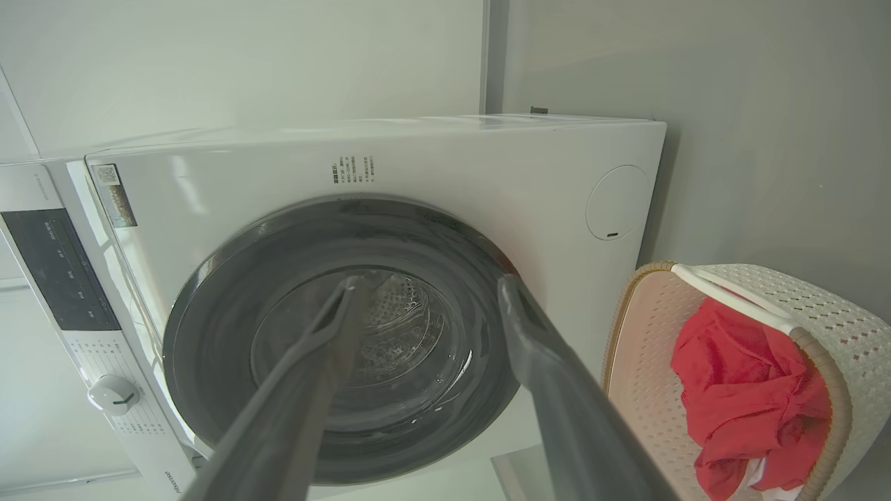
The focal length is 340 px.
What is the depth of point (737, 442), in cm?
33.0
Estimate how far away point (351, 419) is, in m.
0.57
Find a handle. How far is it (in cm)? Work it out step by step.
Location: (766, 312)
Opposite edges: (674, 266), (795, 326)
Span in the image = √((795 - 674)² + (326 - 266)²) = 135 px
Real span ≈ 11.1 cm
Distance from the camera = focal length × real span / span in the image = 340 × 11.1 / 135 = 28.0 cm
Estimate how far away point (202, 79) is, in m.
0.81
